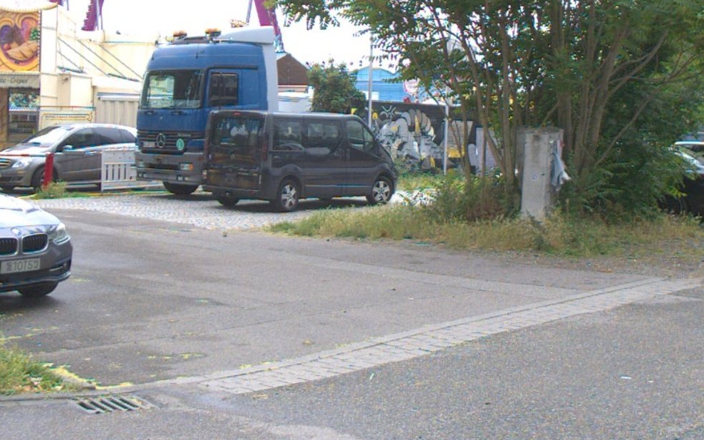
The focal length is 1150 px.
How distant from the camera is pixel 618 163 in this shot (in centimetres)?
1763

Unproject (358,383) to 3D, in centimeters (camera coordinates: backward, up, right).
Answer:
(-786, -105, 4)

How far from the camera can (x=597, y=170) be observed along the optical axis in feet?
56.9

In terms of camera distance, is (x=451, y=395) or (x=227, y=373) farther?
(x=227, y=373)

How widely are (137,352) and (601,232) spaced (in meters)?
9.75

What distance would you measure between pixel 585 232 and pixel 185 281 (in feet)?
22.1

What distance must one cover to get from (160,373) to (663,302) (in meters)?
5.38

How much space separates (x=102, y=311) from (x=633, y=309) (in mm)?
4910

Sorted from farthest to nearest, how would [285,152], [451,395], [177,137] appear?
1. [177,137]
2. [285,152]
3. [451,395]

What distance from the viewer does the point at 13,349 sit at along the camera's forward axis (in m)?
7.58

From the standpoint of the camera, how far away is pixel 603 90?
17.6 metres

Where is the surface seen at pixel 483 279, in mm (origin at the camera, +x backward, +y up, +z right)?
(-13045, -631, 1460)

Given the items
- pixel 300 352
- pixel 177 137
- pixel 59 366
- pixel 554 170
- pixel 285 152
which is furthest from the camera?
pixel 177 137

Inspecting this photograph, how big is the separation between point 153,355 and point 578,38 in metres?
11.4

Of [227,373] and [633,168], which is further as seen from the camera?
[633,168]

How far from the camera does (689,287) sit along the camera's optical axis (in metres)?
12.3

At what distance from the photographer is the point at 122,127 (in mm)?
28614

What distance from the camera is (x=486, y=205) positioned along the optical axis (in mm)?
17716

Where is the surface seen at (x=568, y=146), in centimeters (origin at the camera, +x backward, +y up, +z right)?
(-1768, 107, 329)

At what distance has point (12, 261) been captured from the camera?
33.3 feet

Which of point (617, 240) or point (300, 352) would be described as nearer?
point (300, 352)

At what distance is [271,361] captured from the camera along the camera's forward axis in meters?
8.57

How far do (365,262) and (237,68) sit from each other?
470 inches
